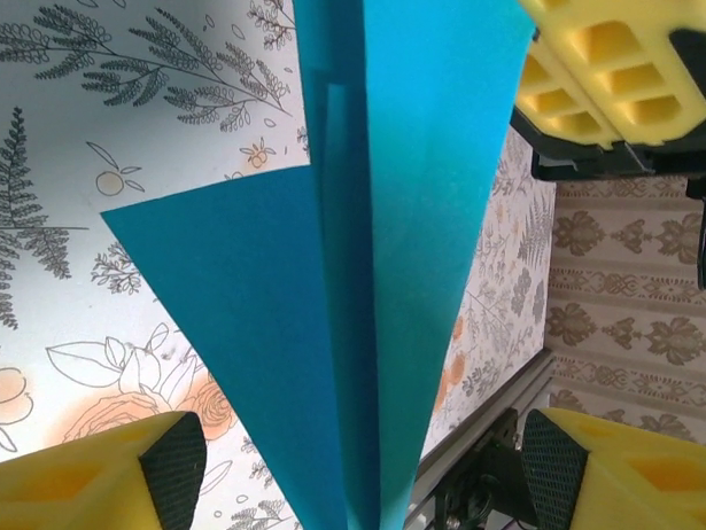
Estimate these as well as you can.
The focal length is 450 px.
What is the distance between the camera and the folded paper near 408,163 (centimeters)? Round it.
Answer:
7 centimeters
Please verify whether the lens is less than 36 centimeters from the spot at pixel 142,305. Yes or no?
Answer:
Yes
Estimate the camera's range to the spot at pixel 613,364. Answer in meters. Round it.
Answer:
0.66 meters
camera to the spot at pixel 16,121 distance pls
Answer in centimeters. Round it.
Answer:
12 centimeters
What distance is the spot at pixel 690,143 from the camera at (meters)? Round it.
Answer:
0.11 meters
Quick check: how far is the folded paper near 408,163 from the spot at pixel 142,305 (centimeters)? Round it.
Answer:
13 centimeters
